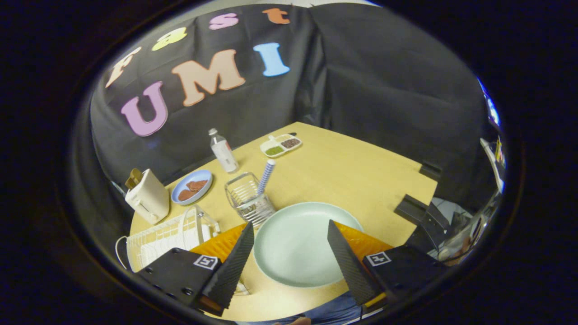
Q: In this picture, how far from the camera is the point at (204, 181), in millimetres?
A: approx. 498 millimetres
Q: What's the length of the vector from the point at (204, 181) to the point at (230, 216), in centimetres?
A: approx. 24.2 centimetres
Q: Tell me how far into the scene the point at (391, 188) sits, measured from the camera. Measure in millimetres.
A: approx. 319 millimetres
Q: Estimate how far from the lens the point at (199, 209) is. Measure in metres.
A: approx. 0.285 metres
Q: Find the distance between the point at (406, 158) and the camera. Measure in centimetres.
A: approx. 39.6 centimetres
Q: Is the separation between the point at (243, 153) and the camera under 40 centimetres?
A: no
